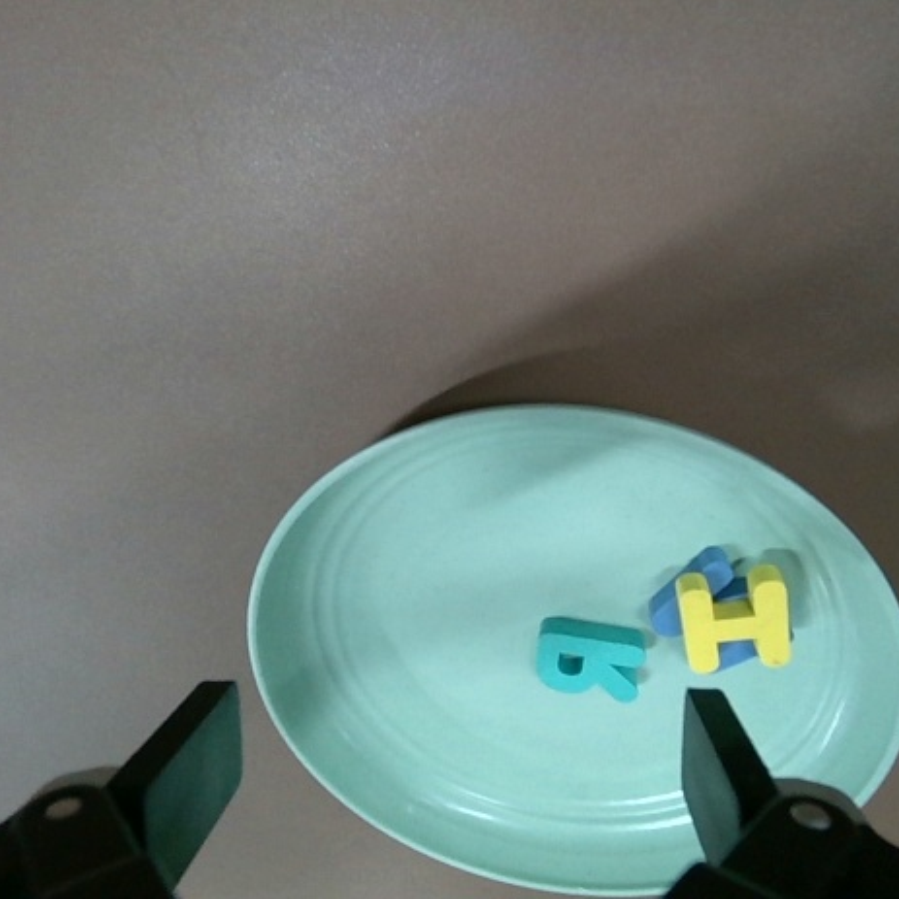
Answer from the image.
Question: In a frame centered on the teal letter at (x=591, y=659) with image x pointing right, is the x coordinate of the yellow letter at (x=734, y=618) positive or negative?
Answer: positive

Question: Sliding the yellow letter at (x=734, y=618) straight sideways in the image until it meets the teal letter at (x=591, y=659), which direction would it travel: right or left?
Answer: left

